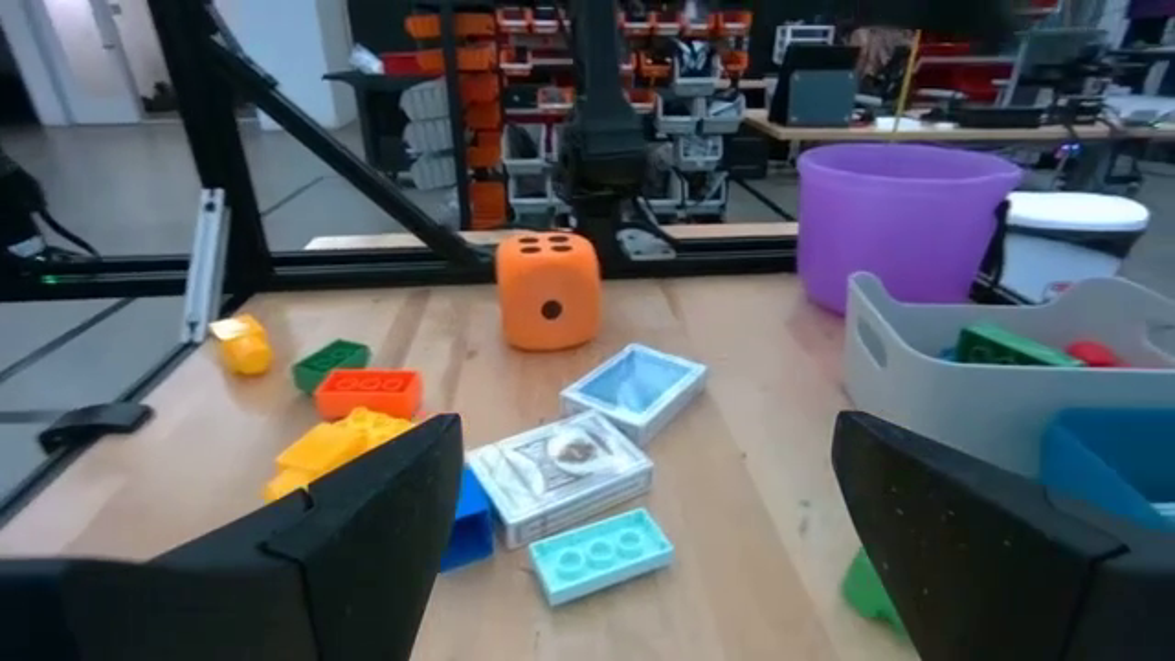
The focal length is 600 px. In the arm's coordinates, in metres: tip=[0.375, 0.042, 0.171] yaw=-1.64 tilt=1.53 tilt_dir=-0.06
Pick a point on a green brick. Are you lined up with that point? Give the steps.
Green brick: pixel (344, 355)
Spot straight below the gripper: below the picture
Gap right in the picture ≈ -0.203 m
Gap up in the picture ≈ 0.309 m
Picture right, in the arm's axes = (cos(yaw), sin(yaw)) = (cos(-1.64), sin(-1.64)) = (-0.069, -0.998)
Picture up, in the arm's axes = (-sin(yaw), cos(yaw)) = (0.998, -0.069)
Move = gap right × picture right + gap up × picture up = -0.203 × (-0.069, -0.998) + 0.309 × (0.998, -0.069) = (0.322, 0.181) m
Goal = tip + move = (0.375, 0.042) + (0.322, 0.181) = (0.697, 0.223) m
Length of the move = √(0.322² + 0.181²) = 0.369 m
Lined up (within 0.02 m)? 0.369 ≥ 0.02, so no
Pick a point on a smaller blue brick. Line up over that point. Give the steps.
Smaller blue brick: pixel (601, 553)
Spot straight below the gripper: below the picture
Gap right in the picture ≈ -0.012 m
Gap up in the picture ≈ 0.134 m
Picture right, in the arm's axes = (cos(yaw), sin(yaw)) = (cos(-1.64), sin(-1.64)) = (-0.069, -0.998)
Picture up, in the arm's axes = (-sin(yaw), cos(yaw)) = (0.998, -0.069)
Move = gap right × picture right + gap up × picture up = -0.012 × (-0.069, -0.998) + 0.134 × (0.998, -0.069) = (0.135, 0.003) m
Goal = tip + move = (0.375, 0.042) + (0.135, 0.003) = (0.510, 0.045) m
Length of the move = √(0.135² + 0.003²) = 0.135 m
Lined up to begin with (within 0.02 m)? 0.135 ≥ 0.02, so no
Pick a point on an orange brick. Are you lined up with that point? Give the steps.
Orange brick: pixel (386, 392)
Spot straight below the gripper: below the picture
Gap right in the picture ≈ -0.156 m
Gap up in the picture ≈ 0.261 m
Picture right, in the arm's axes = (cos(yaw), sin(yaw)) = (cos(-1.64), sin(-1.64)) = (-0.069, -0.998)
Picture up, in the arm's axes = (-sin(yaw), cos(yaw)) = (0.998, -0.069)
Move = gap right × picture right + gap up × picture up = -0.156 × (-0.069, -0.998) + 0.261 × (0.998, -0.069) = (0.271, 0.138) m
Goal = tip + move = (0.375, 0.042) + (0.271, 0.138) = (0.646, 0.180) m
Length of the move = √(0.271² + 0.138²) = 0.304 m
Lined up (within 0.02 m)? 0.304 ≥ 0.02, so no
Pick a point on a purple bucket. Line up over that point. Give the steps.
Purple bucket: pixel (900, 201)
Spot straight below the gripper: below the picture
Gap right in the picture ≈ 0.230 m
Gap up in the picture ≈ 0.379 m
Picture right, in the arm's axes = (cos(yaw), sin(yaw)) = (cos(-1.64), sin(-1.64)) = (-0.069, -0.998)
Picture up, in the arm's axes = (-sin(yaw), cos(yaw)) = (0.998, -0.069)
Move = gap right × picture right + gap up × picture up = 0.230 × (-0.069, -0.998) + 0.379 × (0.998, -0.069) = (0.362, -0.256) m
Goal = tip + move = (0.375, 0.042) + (0.362, -0.256) = (0.737, -0.214) m
Length of the move = √(0.362² + (-0.256)²) = 0.443 m
Lined up to begin with (within 0.02 m)? 0.443 ≥ 0.02, so no
